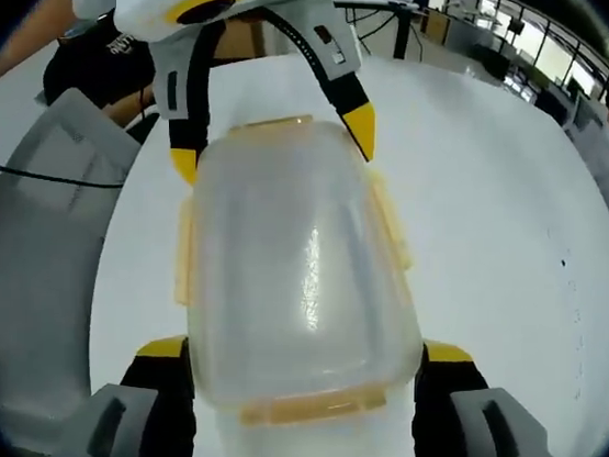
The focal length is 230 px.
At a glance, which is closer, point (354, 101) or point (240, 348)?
point (240, 348)

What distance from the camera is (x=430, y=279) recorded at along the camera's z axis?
171mm

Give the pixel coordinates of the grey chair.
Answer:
(27, 258)

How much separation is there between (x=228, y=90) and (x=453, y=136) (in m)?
0.358

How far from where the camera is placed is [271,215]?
12.3cm

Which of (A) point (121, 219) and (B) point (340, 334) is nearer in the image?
(B) point (340, 334)

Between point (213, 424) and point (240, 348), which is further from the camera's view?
point (213, 424)

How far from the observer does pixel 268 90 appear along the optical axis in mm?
316

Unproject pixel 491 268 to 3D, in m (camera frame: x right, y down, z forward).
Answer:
(0.184, 0.036, 0.171)

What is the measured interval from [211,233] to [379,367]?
107 millimetres

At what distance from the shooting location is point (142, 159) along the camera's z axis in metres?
0.259

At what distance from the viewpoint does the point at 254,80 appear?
1.113 feet

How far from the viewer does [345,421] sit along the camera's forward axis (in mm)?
123

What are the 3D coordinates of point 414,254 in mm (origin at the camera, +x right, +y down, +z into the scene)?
(94, 21, 182)

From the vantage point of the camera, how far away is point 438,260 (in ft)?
0.586

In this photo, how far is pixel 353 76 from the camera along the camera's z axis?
0.111 meters

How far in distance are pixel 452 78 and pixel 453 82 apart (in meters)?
0.034

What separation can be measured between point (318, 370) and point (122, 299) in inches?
8.00

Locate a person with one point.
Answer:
[94,62]
